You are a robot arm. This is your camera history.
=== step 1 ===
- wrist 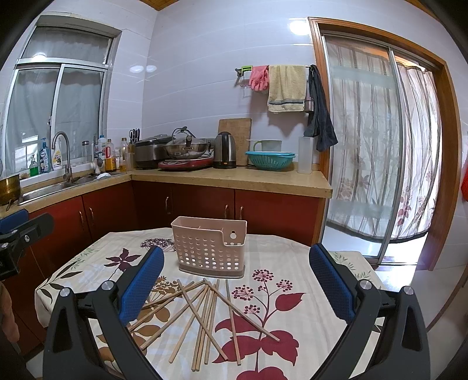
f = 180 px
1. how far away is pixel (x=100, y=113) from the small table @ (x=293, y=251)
187.6cm
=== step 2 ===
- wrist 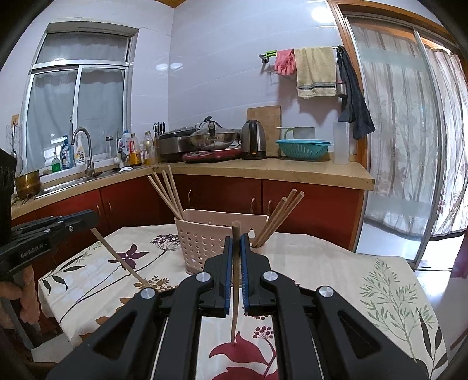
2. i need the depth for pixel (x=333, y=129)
73.9cm
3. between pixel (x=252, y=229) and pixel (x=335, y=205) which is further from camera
Pixel (x=335, y=205)
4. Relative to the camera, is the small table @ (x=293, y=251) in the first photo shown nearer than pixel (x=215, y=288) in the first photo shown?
No
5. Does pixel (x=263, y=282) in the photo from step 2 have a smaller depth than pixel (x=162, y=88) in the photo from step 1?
Yes
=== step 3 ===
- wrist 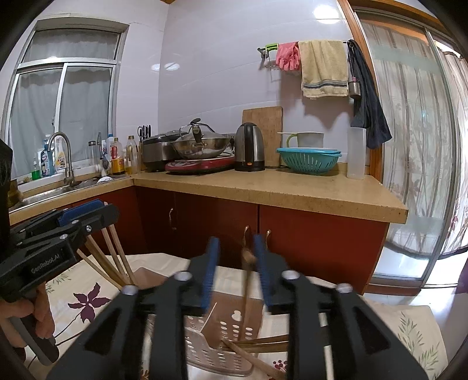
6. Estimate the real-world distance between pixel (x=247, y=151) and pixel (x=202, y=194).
32.2cm
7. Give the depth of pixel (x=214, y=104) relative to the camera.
113.0cm
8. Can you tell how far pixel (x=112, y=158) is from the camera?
104.3cm
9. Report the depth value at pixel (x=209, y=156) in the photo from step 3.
85.0cm
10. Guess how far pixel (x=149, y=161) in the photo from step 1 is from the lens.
114.3cm
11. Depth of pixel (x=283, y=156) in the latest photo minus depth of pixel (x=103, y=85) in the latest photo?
-30.8cm
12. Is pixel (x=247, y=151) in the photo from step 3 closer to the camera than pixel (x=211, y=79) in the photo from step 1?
Yes
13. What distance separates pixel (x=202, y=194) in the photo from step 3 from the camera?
58.2cm
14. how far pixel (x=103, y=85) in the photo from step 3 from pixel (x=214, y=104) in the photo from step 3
115.6cm
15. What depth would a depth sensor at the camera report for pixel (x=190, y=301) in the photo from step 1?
34.8cm
